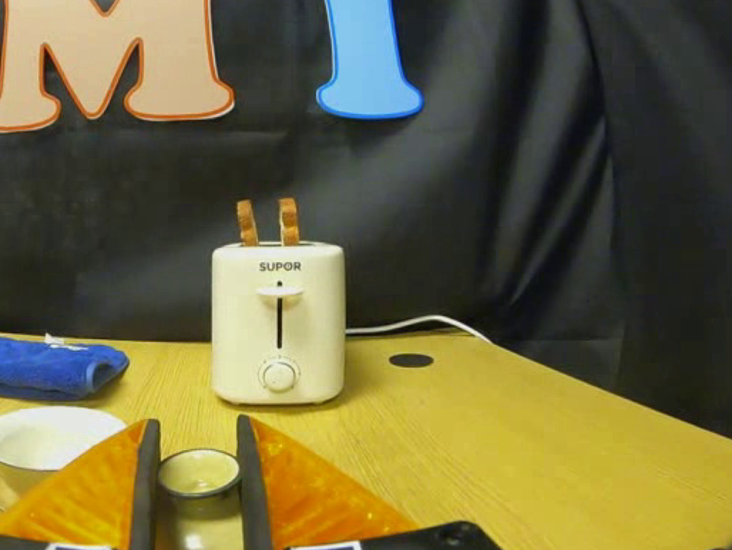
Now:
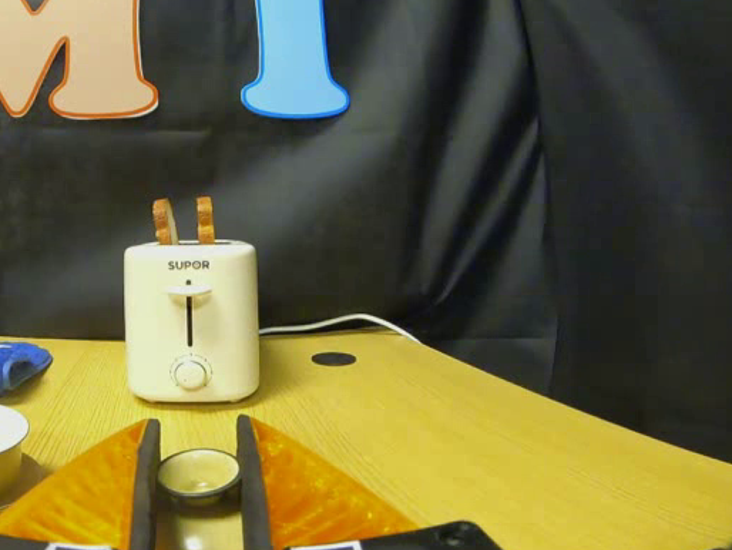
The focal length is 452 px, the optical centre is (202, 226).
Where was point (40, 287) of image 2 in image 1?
[116, 288]
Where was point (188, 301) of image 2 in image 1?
[279, 302]
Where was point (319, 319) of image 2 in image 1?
[396, 321]
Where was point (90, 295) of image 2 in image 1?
[167, 297]
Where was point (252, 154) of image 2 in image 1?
[330, 155]
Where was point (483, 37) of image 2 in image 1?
[548, 36]
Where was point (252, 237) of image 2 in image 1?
[334, 238]
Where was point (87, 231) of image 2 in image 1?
[166, 233]
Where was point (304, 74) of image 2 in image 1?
[377, 74]
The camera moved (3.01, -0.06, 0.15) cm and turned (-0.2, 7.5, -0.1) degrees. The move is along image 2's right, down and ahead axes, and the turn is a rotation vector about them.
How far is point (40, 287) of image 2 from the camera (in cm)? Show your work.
Same point in image 1: (116, 288)
Lens distortion: too large to triangulate
Depth ~ 66.6 cm
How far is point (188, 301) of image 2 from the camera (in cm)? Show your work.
Same point in image 1: (279, 302)
Lens distortion: too large to triangulate
Depth ~ 41.0 cm
